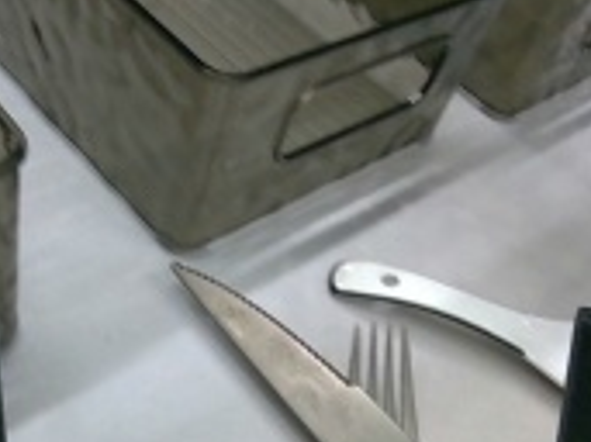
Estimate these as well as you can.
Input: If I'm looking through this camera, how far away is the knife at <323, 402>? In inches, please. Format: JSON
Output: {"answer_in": 8.9}
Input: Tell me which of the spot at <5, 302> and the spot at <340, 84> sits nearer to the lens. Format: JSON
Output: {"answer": "spot at <5, 302>"}
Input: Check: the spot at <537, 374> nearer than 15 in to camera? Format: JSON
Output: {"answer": true}
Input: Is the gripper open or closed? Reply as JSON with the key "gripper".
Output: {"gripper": "open"}
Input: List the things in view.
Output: translucent grey bins, knife, fork, white handle, white surface
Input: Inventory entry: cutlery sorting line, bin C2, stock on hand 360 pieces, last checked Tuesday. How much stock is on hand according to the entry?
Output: 360 pieces
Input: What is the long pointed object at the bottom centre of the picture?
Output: a serrated knife
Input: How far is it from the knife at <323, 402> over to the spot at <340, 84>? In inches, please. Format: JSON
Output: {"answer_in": 6.7}
